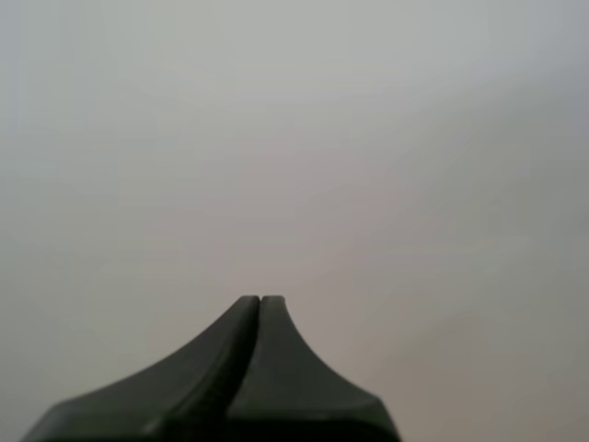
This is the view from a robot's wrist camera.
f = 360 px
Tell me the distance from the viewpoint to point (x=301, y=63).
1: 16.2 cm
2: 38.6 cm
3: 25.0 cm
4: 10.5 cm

2

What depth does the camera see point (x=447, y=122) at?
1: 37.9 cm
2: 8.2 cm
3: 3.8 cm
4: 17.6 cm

1

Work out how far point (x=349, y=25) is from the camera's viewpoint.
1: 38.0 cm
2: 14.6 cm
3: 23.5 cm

1

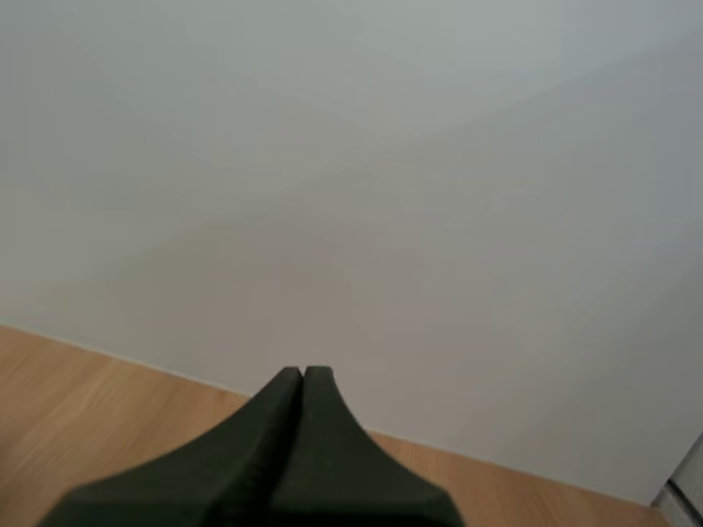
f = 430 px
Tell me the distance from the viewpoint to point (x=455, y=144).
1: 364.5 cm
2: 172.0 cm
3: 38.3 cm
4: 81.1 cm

3

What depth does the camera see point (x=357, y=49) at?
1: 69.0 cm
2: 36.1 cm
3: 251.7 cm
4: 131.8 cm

2

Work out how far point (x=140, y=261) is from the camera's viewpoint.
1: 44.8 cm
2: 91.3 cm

1

